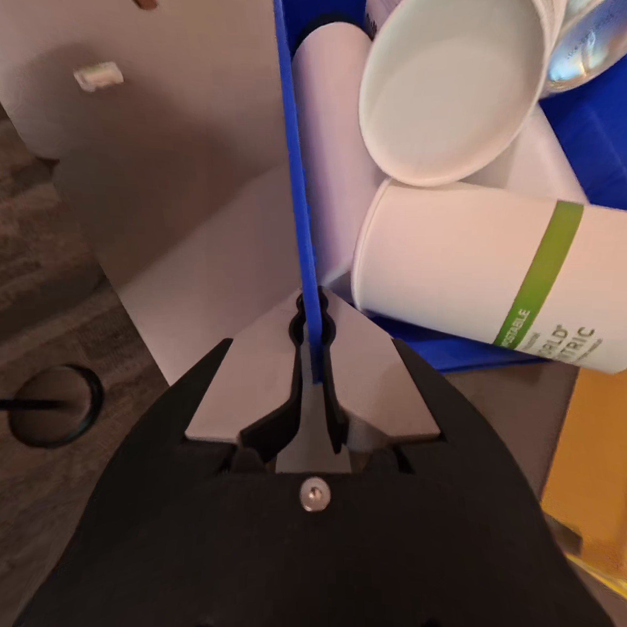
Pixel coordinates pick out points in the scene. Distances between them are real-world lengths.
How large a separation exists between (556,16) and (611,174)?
0.362 ft

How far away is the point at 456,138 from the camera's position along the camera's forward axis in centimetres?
10.2

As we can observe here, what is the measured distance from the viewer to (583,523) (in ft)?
0.46

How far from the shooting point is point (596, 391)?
17.8cm

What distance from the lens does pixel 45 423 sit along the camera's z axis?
776 millimetres

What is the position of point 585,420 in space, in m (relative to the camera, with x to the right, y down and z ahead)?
(0.181, 0.071, 0.175)

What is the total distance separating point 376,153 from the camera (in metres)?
0.12

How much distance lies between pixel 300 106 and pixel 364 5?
103 mm

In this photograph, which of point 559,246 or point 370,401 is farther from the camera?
point 559,246

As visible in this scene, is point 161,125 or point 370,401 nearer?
point 370,401

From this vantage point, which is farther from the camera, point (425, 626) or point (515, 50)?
point (515, 50)

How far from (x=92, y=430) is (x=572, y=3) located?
117.3cm

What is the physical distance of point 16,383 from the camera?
82.8 centimetres

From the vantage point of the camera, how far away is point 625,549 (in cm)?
11.7

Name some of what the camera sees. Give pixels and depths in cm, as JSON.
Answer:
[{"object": "blue bin", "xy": [298, 190], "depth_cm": 11.1}, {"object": "banded cup", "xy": [475, 271], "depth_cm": 10.5}]

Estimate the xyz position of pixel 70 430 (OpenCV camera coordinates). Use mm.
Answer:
(-726, 349, 786)

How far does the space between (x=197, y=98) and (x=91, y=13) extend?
15.8cm

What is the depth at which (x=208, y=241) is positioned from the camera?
0.20 meters
